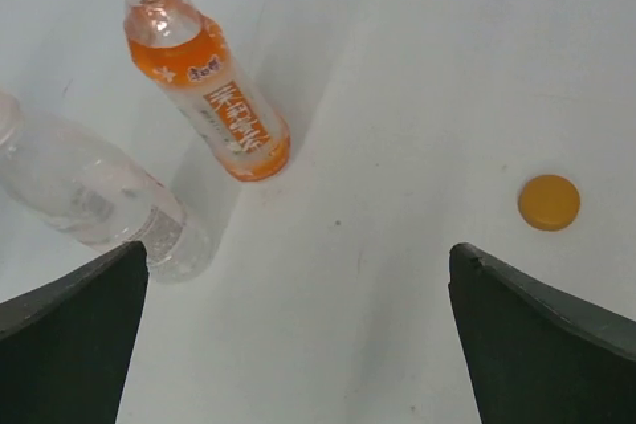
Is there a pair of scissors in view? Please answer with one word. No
so is the orange-drink bottle at 202,94 left of the tool tip or what
(yes/no) Yes
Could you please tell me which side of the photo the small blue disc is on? The small disc is on the right side, but it is orange-yellow rather than blue.
Along the direction of approach, how far does the orange-drink bottle at 202,94 lie ahead of the tips in centimeters? Leave out the unit. 16.7
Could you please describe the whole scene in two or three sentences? Two bottles are on the left side of a pale, slightly marked surface: one is clear, and the other has orange and white labelling. A small, round, orange-yellow object lies by itself on the right. Two dark gripper fingers reach in from the lower left and lower right.
